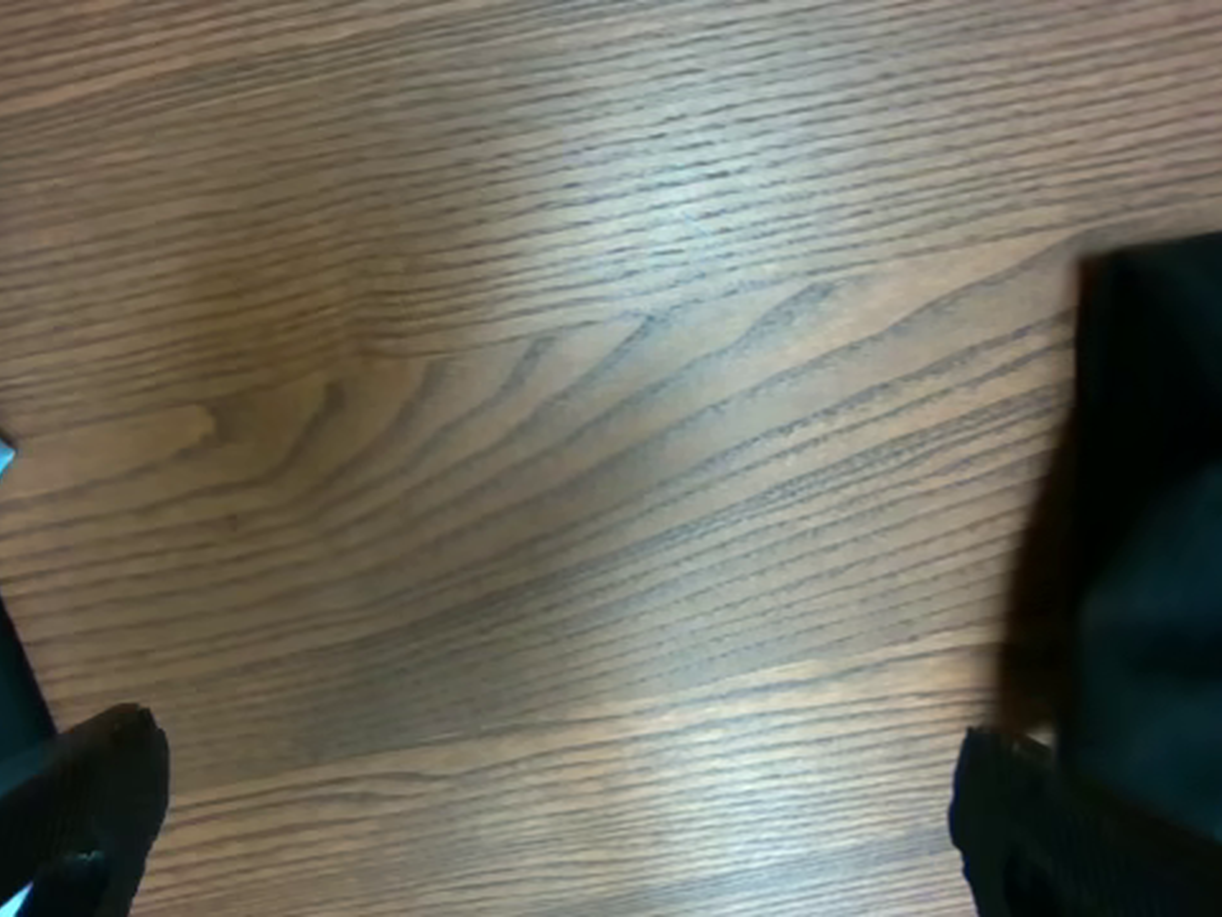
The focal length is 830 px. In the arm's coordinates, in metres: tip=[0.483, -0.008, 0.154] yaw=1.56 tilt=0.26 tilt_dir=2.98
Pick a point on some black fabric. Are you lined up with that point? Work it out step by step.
Black fabric: at (1220, 711)
Where the gripper would land: (542, 469)
Offset right in the picture ≈ 0.202 m
Offset up in the picture ≈ -0.068 m
Picture right, in the arm's axes = (cos(yaw), sin(yaw)) = (cos(1.56), sin(1.56)) = (0.011, 1.000)
Picture up, in the arm's axes = (-sin(yaw), cos(yaw)) = (-1.000, 0.011)
Move = offset right × picture right + offset up × picture up = 0.202 × (0.011, 1.000) + (-0.068) × (-1.000, 0.011) = (0.070, 0.201) m
New position = tip + move = (0.483, -0.008) + (0.070, 0.201) = (0.553, 0.193) m
Distance to move = √(0.070² + 0.201²) = 0.213 m
Lined up (within 0.02 m)? 0.213 ≥ 0.02, so no
